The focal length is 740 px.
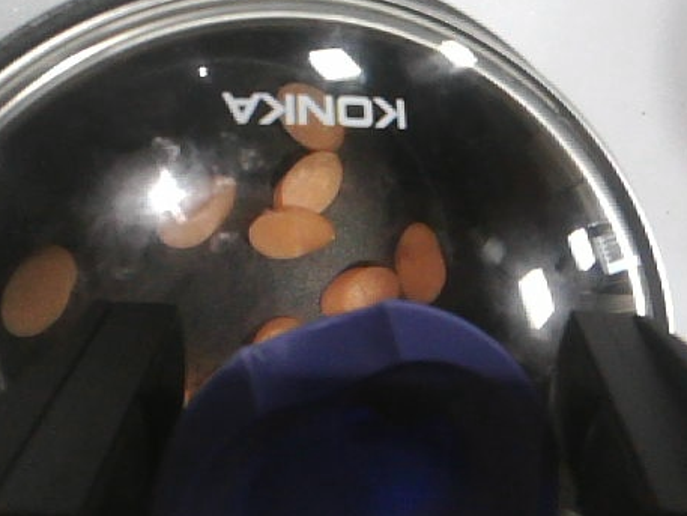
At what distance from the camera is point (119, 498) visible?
0.283ft

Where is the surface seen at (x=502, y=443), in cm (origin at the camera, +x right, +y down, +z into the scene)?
(2.3, 2.6, 10.8)

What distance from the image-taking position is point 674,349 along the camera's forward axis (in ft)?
0.321

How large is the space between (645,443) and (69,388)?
0.067 meters

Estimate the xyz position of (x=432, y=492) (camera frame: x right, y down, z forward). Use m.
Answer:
(0.013, 0.033, 0.108)

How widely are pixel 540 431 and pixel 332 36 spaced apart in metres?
0.078

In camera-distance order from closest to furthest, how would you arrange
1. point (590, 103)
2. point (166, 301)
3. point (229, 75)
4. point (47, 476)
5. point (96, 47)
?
point (47, 476)
point (96, 47)
point (229, 75)
point (166, 301)
point (590, 103)

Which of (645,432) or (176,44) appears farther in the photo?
(176,44)

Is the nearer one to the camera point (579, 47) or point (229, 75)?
point (229, 75)

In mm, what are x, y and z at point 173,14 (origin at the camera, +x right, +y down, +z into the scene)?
(-31, -45, 134)

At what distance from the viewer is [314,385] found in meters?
0.100

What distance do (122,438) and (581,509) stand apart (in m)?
0.060

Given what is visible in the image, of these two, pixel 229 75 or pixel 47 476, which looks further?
pixel 229 75

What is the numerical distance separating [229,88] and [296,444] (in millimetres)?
106

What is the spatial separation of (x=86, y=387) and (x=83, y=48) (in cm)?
6.8

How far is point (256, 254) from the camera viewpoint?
0.776 ft

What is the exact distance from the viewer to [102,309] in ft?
0.345

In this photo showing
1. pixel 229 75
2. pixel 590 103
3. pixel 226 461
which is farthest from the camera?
pixel 590 103

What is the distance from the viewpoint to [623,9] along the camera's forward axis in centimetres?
25.8

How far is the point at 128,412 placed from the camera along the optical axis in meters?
0.088

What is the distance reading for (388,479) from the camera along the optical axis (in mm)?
107

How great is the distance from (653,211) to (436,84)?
162mm

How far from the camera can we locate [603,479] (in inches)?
3.70
